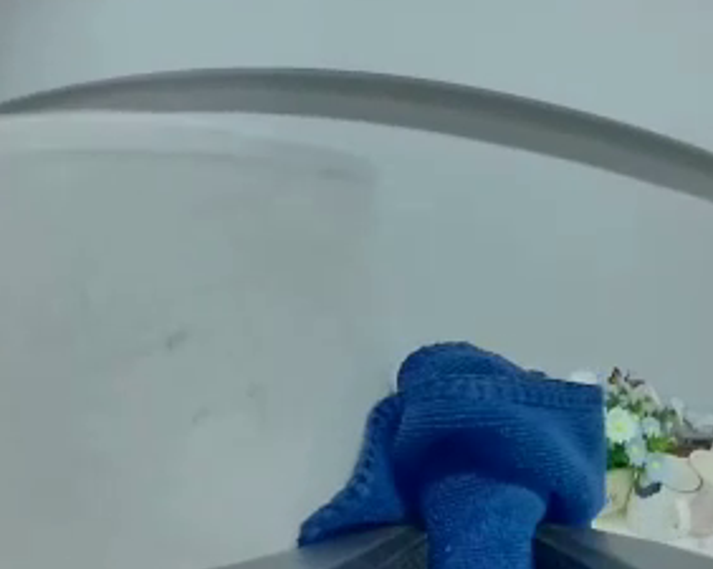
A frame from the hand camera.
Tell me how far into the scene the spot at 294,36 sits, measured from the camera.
From the viewpoint of this photo, the spot at 294,36 is 1443 millimeters away.
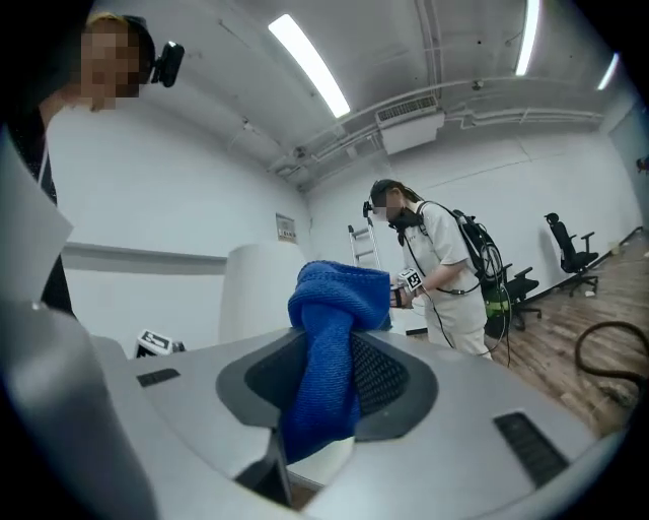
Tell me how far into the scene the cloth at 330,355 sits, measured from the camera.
From the viewpoint of this photo, the cloth at 330,355 is 81 millimeters away.
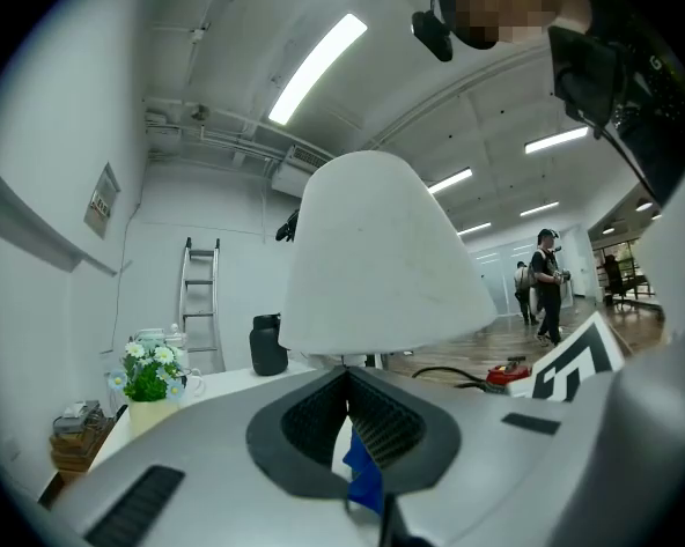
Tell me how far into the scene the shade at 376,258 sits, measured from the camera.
From the viewpoint of this photo, the shade at 376,258 is 99 millimeters away.
